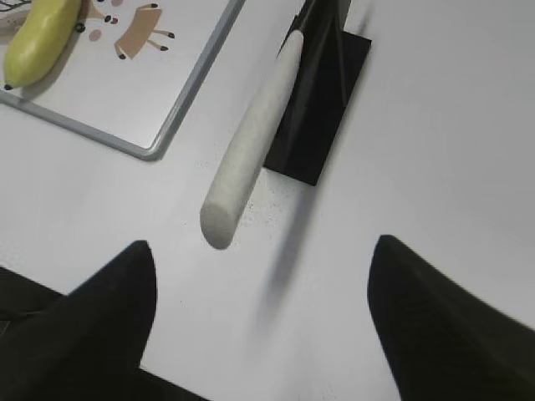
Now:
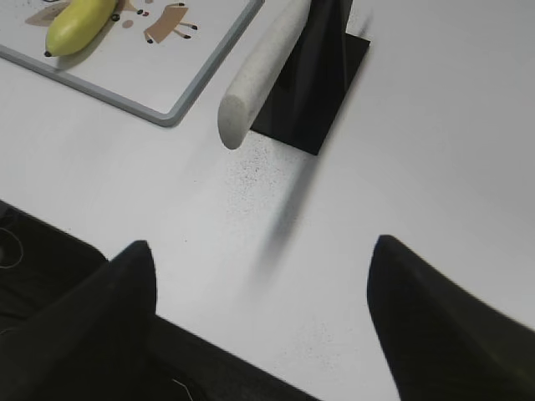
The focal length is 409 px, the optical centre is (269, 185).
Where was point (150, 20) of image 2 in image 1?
[120, 29]
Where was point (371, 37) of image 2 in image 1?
[373, 34]
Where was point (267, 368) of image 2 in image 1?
out of view
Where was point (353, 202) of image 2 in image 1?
[355, 239]
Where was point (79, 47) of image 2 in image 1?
[43, 73]
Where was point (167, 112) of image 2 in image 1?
[149, 146]
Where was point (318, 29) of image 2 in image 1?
[310, 69]
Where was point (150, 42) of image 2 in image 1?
[122, 57]
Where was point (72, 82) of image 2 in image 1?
[40, 114]
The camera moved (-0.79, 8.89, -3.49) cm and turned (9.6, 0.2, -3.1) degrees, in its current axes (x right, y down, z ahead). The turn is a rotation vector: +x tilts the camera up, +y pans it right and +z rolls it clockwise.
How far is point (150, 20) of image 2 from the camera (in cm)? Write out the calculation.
Match in image 1: (120, 29)
Lens distortion: small
Corrected for the turn = (120, 29) rotated by (-9.6, -0.2, 3.1) degrees = (132, 96)
Disparity in y = 96 − 20 = 76 px
Pixels from centre = 96 − 185 = -89 px
Depth = (focal length × move down − pixels from centre × move ahead) ÷ disparity = (409 × 8.89 − (-89) × (-3.49)) ÷ 76 = (3636.01 − 310.61) ÷ 76 = 3325.4 ÷ 76 = 43.8 cm
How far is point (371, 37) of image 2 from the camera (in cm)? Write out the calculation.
Match in image 1: (373, 34)
Lens distortion: small
Corrected for the turn = (373, 34) rotated by (-9.6, -0.2, 3.1) degrees = (373, 113)
Disparity in y = 113 − 37 = 76 px
Pixels from centre = 113 − 185 = -72 px
Depth = (focal length × move down − pixels from centre × move ahead) ÷ disparity = (409 × 8.89 − (-72) × (-3.49)) ÷ 76 = (3636.01 − 251.28) ÷ 76 = 3384.73 ÷ 76 = 44.5 cm
